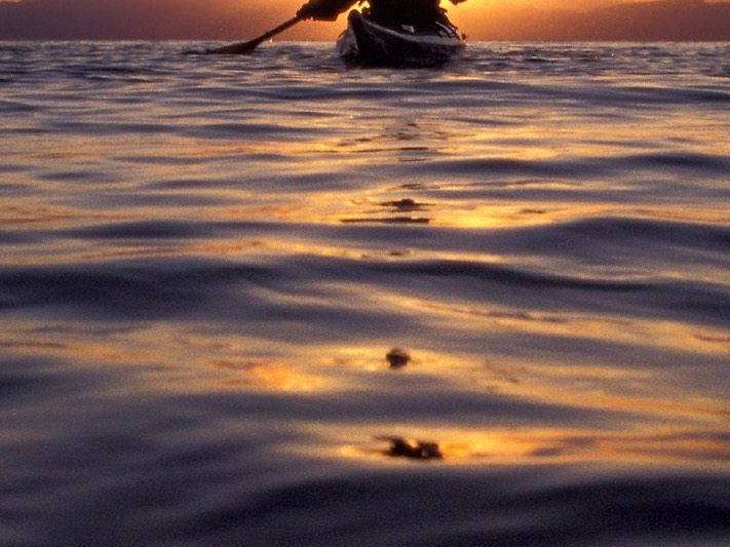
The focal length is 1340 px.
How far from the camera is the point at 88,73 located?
59.1 feet

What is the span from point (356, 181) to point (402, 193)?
49 centimetres

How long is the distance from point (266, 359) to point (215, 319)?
0.46m

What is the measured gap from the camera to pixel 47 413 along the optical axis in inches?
100

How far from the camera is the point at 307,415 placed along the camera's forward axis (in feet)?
8.32

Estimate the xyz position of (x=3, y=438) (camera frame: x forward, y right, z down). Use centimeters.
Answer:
(239, -64, 29)

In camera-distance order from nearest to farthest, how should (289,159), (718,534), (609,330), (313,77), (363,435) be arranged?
(718,534) → (363,435) → (609,330) → (289,159) → (313,77)

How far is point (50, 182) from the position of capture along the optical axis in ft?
20.6

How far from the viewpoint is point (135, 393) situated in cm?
269

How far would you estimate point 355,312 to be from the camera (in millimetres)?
3476

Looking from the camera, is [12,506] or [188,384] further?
[188,384]

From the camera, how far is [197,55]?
24478mm

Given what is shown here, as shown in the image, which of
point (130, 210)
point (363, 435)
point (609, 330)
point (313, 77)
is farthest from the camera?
point (313, 77)

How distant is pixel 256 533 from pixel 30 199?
4.00 m

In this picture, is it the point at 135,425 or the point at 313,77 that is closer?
the point at 135,425

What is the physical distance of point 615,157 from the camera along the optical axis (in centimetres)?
742

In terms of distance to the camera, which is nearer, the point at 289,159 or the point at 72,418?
the point at 72,418

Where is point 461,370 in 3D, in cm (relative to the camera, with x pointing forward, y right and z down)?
(289, 21, 21)

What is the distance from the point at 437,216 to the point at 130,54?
956 inches

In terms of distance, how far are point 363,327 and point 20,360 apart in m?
0.83

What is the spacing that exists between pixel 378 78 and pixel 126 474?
41.6ft

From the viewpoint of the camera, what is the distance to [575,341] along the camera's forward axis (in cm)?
319

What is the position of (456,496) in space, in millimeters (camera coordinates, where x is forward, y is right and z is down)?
(2071, 142, 345)
